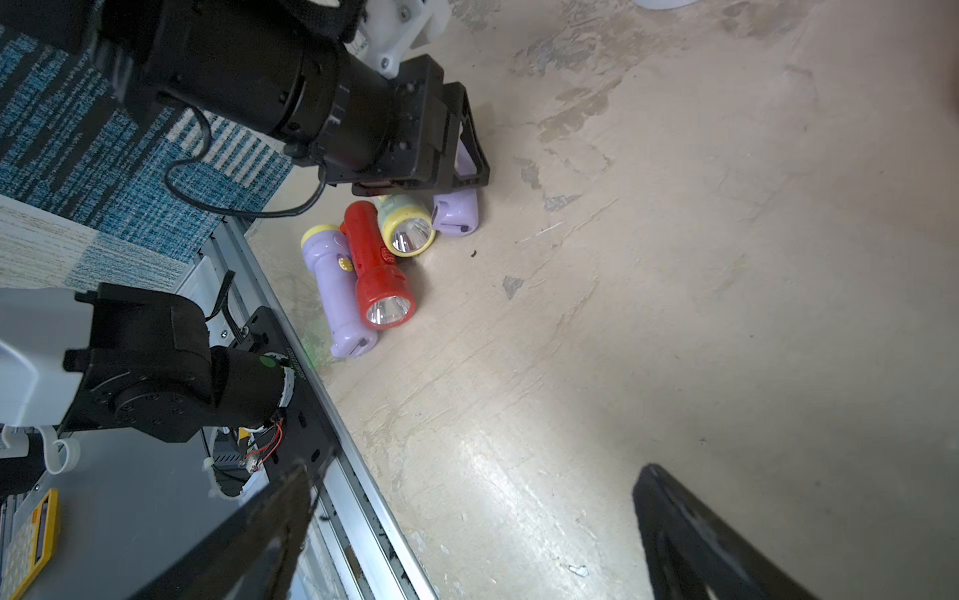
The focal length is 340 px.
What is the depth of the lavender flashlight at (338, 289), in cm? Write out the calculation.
True size ~ 12.5 cm
Endpoints: (320, 225), (357, 355)
Size in the image = sqrt((357 - 320)**2 + (355 - 225)**2) = 135 px
Depth = focal length * true size / size in the image = 340 * 12.5 / 135 = 31.5 cm
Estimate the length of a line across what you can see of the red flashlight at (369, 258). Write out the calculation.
True size ~ 12.1 cm
Endpoints: (350, 205), (394, 326)
Size in the image = sqrt((394 - 350)**2 + (326 - 205)**2) = 129 px
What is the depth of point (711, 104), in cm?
23.4
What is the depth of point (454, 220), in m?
0.273
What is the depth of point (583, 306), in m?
0.232
